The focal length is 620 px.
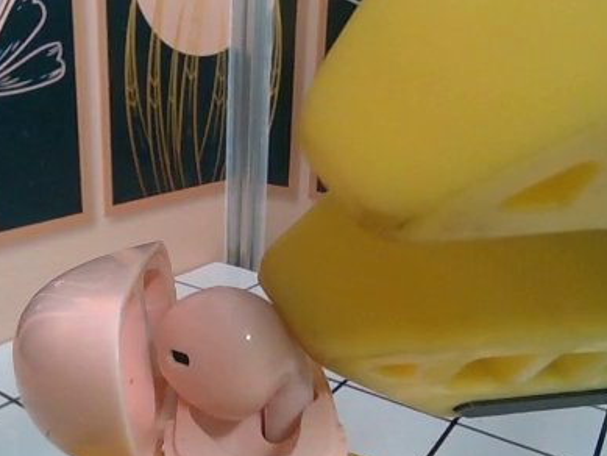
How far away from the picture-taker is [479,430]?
19.53 inches

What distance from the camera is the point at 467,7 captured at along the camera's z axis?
4.8 centimetres

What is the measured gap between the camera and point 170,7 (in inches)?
27.84

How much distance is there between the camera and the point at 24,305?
589 mm

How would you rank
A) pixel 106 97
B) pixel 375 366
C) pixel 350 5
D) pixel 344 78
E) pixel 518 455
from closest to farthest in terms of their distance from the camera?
pixel 344 78 → pixel 375 366 → pixel 518 455 → pixel 106 97 → pixel 350 5

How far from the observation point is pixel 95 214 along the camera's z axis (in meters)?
0.655

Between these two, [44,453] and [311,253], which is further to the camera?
[44,453]

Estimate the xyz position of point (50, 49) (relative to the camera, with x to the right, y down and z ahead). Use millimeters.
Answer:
(-241, -170, 574)

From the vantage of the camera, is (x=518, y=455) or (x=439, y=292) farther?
(x=518, y=455)

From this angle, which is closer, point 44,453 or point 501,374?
point 501,374

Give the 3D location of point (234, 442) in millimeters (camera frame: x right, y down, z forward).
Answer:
(-8, 26, 74)

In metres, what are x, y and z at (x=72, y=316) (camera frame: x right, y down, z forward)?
(-0.027, 0.010, 0.070)

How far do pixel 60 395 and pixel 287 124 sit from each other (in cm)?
78.2

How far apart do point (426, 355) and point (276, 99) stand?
78.5 cm

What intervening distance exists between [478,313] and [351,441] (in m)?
0.421

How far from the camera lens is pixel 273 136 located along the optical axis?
84.6 cm

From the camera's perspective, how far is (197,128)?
0.783m

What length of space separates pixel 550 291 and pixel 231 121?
0.784 metres

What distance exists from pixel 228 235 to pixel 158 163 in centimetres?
18.3

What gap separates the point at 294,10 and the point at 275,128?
15.0 centimetres

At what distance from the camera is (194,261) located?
32.39 inches

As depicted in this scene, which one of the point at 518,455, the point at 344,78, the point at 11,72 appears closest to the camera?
the point at 344,78

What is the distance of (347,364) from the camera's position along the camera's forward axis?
72 mm
